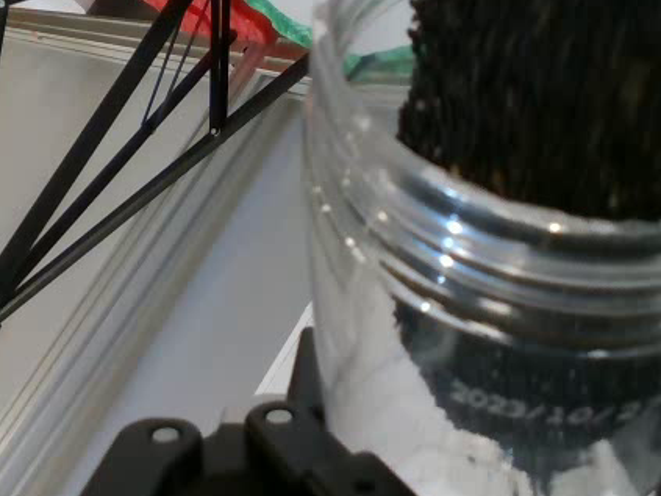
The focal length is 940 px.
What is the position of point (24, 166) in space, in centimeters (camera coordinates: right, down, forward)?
(-53.0, -14.1, 161.5)

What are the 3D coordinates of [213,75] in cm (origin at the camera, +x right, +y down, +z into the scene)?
(-11.0, -16.2, 87.9)

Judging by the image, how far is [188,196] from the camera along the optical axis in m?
1.159

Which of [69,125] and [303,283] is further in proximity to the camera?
[69,125]

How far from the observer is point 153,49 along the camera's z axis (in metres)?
0.910

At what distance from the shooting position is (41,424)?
1137 mm

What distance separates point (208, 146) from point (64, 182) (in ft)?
0.470

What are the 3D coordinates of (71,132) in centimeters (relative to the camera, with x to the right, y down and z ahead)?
(-43.4, -19.4, 156.0)

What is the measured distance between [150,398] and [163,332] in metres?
0.087

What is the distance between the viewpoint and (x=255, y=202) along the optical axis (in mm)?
1117

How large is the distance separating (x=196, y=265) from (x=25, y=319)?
0.316 m

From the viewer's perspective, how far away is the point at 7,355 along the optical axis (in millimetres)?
1283

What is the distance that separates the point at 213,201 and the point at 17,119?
2.449ft

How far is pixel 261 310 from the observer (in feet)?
3.302

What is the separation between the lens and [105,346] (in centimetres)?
114.4

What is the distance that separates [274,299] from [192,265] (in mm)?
172

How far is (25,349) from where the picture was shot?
1.255 metres

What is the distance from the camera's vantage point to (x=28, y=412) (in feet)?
3.760

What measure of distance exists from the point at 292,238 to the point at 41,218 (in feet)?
0.941
